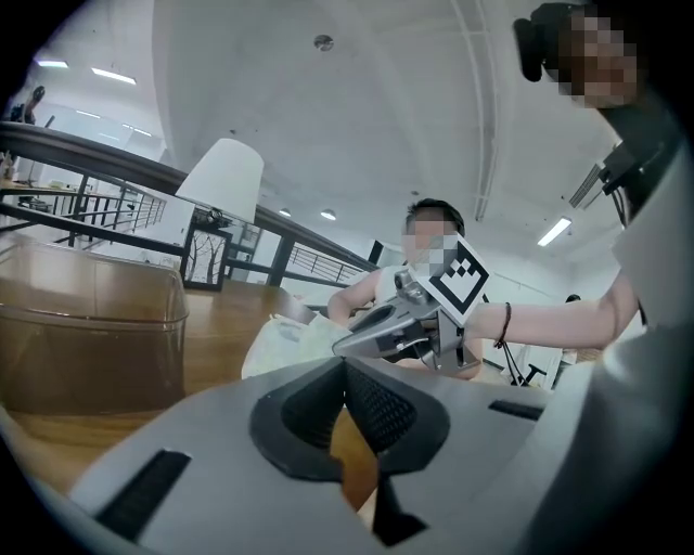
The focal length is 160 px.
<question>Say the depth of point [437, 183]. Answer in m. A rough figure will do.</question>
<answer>3.05 m or so.</answer>
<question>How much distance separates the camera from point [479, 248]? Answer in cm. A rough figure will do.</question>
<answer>Around 369 cm.</answer>
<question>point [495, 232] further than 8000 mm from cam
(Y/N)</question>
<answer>N.</answer>
